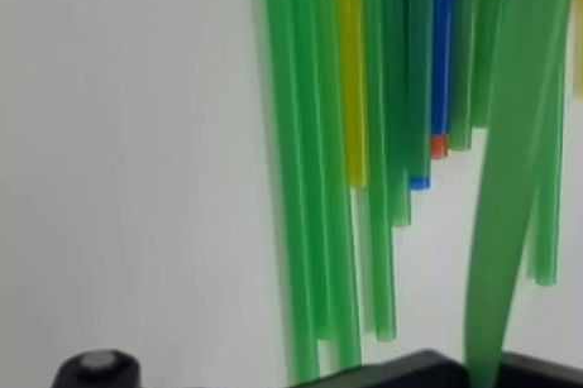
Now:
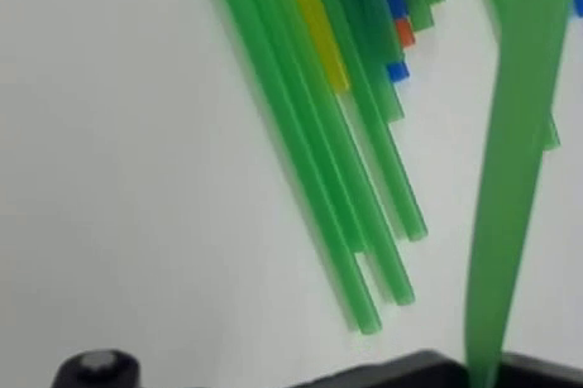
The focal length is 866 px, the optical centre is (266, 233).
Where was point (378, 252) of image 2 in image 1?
[341, 342]
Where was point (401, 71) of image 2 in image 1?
[422, 183]
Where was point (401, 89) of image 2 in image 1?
[416, 198]
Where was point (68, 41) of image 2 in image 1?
[101, 78]
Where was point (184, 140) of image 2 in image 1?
[186, 198]
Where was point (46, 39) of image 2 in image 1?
[79, 72]
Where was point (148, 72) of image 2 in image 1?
[172, 126]
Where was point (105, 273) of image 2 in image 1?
[70, 304]
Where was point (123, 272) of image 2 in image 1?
[88, 306]
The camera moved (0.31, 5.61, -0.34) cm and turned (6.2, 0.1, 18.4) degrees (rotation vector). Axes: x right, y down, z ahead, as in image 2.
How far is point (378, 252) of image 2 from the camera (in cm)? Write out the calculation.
Same point in image 1: (341, 342)
Lens distortion: small
Without the rotation = (341, 342) rotated by (-6.2, -0.1, -18.4) degrees = (387, 407)
Shift in y = 407 - 252 = 155 px
Pixels from centre = 407 - 233 = 174 px
Depth = (focal length * move down - pixels from centre * move ahead) / shift = (866 * 5.61 - 174 * (-0.34)) / 155 = (4858.26 - (-59.16)) / 155 = 4917.42 / 155 = 31.7 cm
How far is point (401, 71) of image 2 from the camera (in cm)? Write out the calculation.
Same point in image 1: (422, 183)
Lens distortion: small
Without the rotation = (422, 183) rotated by (-6.2, -0.1, -18.4) degrees = (411, 229)
Shift in y = 229 - 71 = 158 px
Pixels from centre = 229 - 233 = -4 px
Depth = (focal length * move down - pixels from centre * move ahead) / shift = (866 * 5.61 - (-4) * (-0.34)) / 158 = (4858.26 - 1.36) / 158 = 4856.9 / 158 = 30.7 cm
